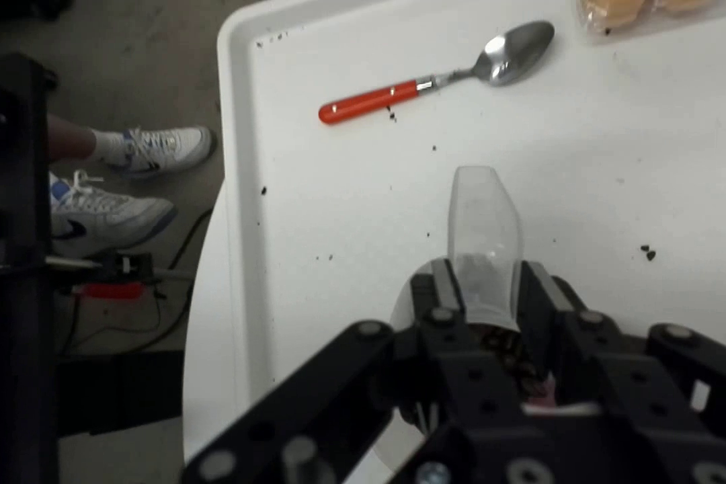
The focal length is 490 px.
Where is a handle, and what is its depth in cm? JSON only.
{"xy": [353, 106], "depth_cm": 40.4}
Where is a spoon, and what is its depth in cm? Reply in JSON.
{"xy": [514, 51], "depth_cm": 36.9}
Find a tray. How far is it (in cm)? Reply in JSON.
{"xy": [639, 150], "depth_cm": 34.5}
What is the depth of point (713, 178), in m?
0.329
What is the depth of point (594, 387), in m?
0.103
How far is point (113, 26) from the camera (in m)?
1.530
